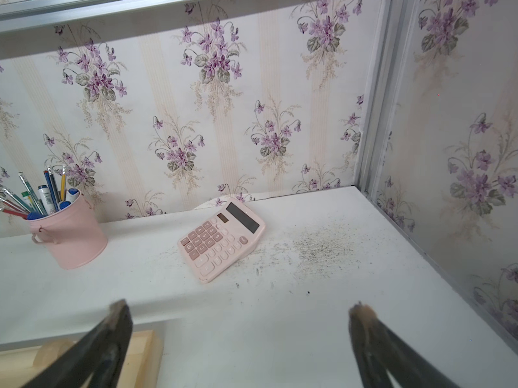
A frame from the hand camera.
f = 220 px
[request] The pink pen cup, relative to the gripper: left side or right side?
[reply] That's left.
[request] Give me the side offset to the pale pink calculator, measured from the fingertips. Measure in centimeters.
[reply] Something like 2.1 centimetres to the left.
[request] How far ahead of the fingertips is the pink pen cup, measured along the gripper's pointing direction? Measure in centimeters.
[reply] 25.9 centimetres in the pointing direction.
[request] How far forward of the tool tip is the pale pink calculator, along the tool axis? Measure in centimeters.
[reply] Around 26.5 centimetres to go.
